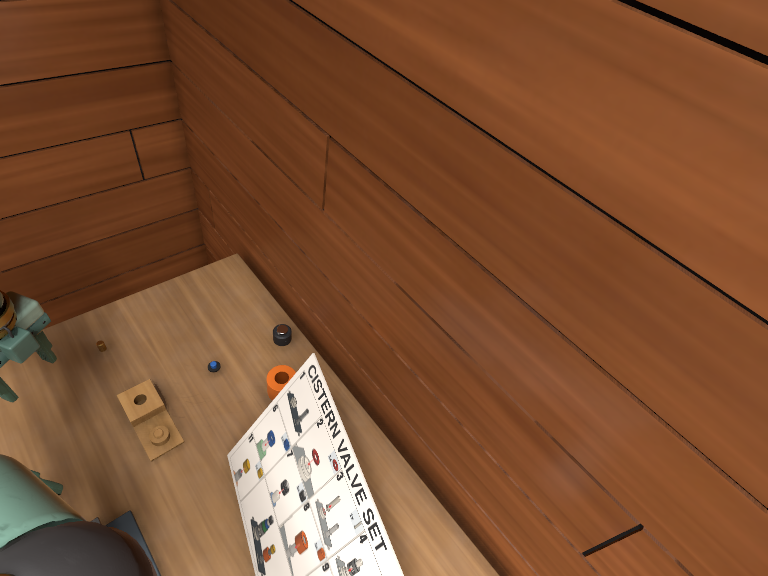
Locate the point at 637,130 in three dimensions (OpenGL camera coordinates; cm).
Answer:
(18.9, 11.8, -34.5)

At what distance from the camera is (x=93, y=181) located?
1090 mm

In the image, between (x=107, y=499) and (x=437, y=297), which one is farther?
(x=107, y=499)

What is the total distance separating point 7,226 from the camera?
40.64 inches

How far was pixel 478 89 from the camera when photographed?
0.438 meters

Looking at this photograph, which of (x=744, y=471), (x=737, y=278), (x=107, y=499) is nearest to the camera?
(x=737, y=278)

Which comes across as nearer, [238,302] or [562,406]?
[562,406]

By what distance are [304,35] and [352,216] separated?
0.821 ft

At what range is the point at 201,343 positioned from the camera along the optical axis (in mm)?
979

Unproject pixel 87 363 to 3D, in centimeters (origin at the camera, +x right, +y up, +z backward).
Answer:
(-58.5, -14.9, -91.0)

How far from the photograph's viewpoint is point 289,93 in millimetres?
700

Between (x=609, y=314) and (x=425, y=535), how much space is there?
1.855 ft

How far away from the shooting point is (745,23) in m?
0.275

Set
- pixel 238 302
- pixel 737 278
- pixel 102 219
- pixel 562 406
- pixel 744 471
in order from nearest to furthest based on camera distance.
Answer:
pixel 737 278
pixel 744 471
pixel 562 406
pixel 238 302
pixel 102 219

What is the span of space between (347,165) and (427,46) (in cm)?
22.7

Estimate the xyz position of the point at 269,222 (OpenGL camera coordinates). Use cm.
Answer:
(-23.9, 13.7, -96.5)

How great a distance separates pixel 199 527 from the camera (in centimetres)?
75.4

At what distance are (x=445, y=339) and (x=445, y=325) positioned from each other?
25 millimetres

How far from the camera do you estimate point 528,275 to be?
483mm

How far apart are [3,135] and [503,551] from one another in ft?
3.987

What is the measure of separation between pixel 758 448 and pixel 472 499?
48.7 centimetres

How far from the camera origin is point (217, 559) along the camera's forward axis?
2.392 feet

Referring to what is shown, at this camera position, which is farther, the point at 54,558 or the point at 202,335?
the point at 202,335
